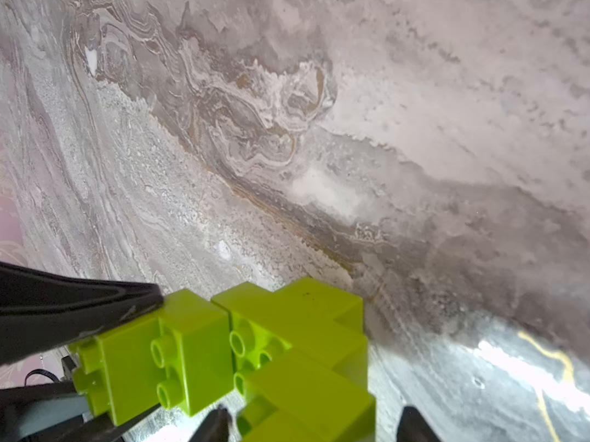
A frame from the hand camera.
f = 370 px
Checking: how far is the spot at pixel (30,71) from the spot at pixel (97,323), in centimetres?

37.2cm.

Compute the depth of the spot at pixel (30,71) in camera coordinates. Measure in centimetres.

38.5cm.

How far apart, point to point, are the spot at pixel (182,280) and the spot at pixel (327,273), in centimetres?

13.1cm.

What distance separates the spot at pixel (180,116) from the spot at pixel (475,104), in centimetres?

15.7cm.

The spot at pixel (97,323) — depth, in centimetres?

12.7cm.

